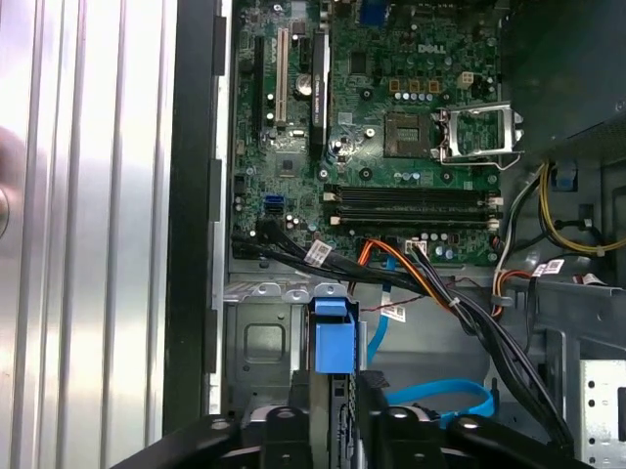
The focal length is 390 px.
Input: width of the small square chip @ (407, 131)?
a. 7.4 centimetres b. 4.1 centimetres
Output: b.
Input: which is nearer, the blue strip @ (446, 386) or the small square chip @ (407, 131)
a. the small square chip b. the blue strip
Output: b.
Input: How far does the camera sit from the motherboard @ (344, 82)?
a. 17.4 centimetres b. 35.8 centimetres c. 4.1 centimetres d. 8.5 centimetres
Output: b.
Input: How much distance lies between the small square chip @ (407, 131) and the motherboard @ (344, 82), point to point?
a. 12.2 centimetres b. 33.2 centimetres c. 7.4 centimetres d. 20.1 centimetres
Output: c.
